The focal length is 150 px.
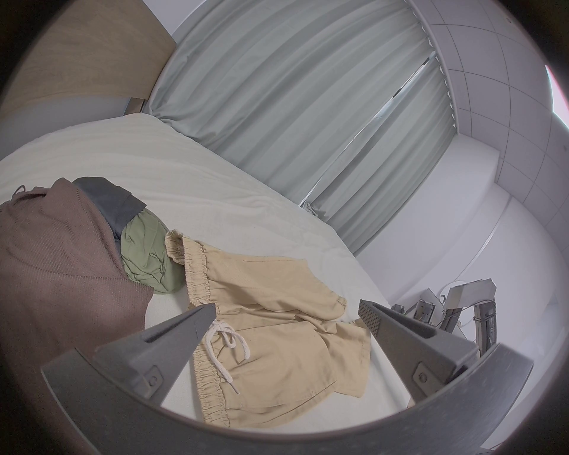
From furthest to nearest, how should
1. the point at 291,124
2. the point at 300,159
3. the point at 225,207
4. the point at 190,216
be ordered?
1. the point at 300,159
2. the point at 291,124
3. the point at 225,207
4. the point at 190,216

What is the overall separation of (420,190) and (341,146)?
1564 mm

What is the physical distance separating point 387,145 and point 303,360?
1.731m

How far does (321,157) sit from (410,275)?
6.395 feet

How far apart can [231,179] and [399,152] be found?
170.5 centimetres

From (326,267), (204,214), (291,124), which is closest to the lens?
(204,214)

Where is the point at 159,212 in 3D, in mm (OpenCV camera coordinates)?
(-270, -34, 275)

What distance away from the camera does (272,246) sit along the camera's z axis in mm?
512

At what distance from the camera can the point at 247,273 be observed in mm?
223

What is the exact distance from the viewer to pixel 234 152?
0.994 m

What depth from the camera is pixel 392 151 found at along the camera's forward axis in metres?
1.295

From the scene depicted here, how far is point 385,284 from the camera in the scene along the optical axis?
186.6 cm

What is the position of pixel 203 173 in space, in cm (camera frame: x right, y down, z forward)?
(-33.2, -22.5, 56.4)

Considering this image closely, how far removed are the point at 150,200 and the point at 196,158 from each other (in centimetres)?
46.1

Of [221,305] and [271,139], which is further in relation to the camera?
[271,139]

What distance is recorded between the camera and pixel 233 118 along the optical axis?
838 millimetres

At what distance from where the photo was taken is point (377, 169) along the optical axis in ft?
4.652

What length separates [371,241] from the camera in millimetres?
2077

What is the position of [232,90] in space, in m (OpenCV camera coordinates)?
(-0.323, -0.859, 0.732)

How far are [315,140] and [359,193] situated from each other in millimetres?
805

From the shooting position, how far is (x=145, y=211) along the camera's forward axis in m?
0.215

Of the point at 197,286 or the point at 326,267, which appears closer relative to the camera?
the point at 197,286
